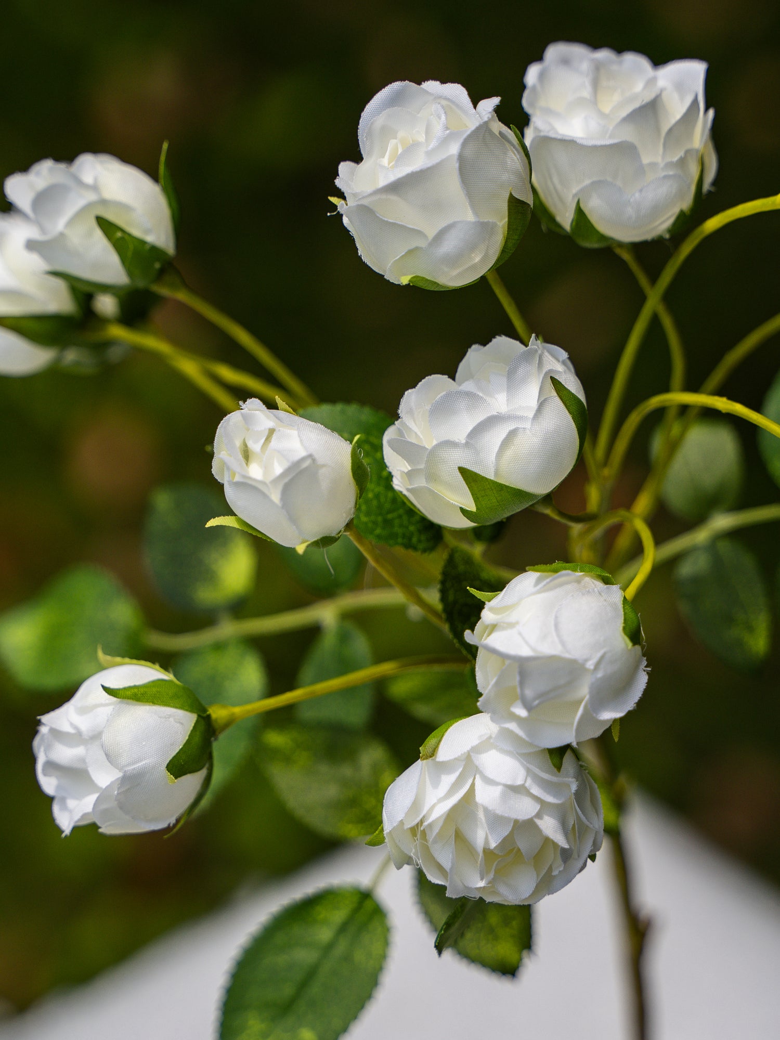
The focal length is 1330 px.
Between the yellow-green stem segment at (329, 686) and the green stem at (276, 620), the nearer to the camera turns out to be the yellow-green stem segment.
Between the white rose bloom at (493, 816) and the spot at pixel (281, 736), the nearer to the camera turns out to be the white rose bloom at (493, 816).
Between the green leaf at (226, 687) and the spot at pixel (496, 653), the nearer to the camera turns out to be the spot at pixel (496, 653).
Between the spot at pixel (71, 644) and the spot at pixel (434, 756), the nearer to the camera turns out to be the spot at pixel (434, 756).
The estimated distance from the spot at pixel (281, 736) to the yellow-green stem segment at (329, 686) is 38 mm.
